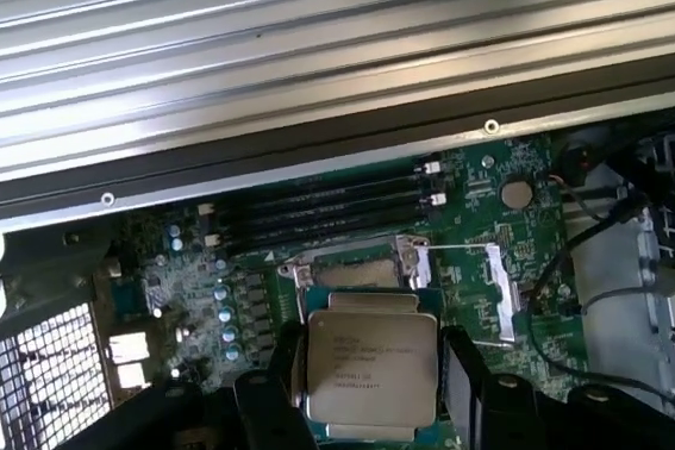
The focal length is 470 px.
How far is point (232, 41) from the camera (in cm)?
33.7
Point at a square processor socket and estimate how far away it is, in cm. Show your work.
Position in the image: (372, 361)
Endpoints: (370, 425), (374, 312)
Size in the image = √((374 - 370)² + (425 - 312)²) = 113 px
Real size ≈ 3.3 cm
Depth = focal length · real size / size in the image = 470 · 3.3 / 113 = 13.7 cm
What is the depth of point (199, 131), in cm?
33.6
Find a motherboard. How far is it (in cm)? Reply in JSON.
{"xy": [463, 222], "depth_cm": 31.4}
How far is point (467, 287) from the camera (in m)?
0.315
